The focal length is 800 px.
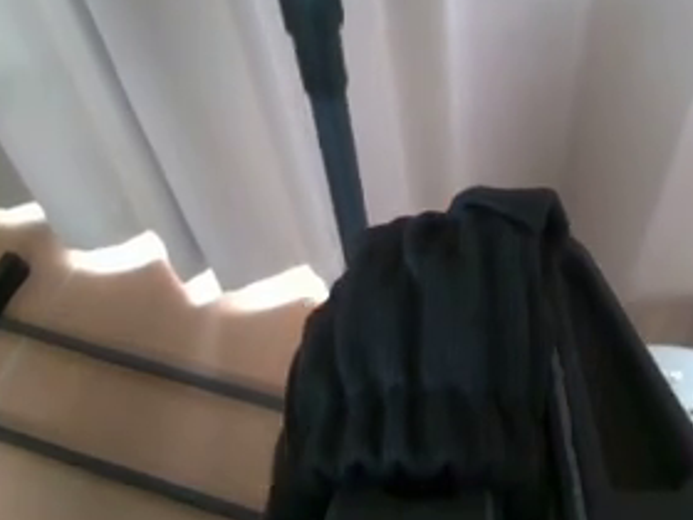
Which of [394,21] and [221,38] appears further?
[221,38]

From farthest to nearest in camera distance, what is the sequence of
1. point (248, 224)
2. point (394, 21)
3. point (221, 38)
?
1. point (248, 224)
2. point (221, 38)
3. point (394, 21)

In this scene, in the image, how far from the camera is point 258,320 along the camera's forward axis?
4.327 feet

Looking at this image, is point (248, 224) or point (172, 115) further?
point (248, 224)

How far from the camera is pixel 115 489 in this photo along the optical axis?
1.174m

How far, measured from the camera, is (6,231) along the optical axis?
1494 millimetres

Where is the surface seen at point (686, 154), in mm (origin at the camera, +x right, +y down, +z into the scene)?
(335, -104, 767)

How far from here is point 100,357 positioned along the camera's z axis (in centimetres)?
130.5

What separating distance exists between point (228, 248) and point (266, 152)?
0.203 metres

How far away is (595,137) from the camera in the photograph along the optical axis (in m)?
0.809

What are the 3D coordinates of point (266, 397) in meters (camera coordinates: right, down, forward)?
(-0.115, 0.203, 1.219)

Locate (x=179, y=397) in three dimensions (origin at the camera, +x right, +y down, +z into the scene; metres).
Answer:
(-0.246, 0.207, 1.250)

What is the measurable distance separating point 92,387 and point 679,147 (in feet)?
3.042

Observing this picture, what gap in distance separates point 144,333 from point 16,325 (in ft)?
0.679

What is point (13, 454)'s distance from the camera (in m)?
1.230

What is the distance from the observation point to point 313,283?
1315mm

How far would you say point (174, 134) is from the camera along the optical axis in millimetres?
1042

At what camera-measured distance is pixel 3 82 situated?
111.8cm

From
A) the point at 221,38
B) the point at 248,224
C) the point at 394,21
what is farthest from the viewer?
the point at 248,224

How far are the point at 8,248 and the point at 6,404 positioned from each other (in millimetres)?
310

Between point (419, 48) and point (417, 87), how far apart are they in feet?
0.212

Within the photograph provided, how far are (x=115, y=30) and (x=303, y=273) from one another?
50.7cm
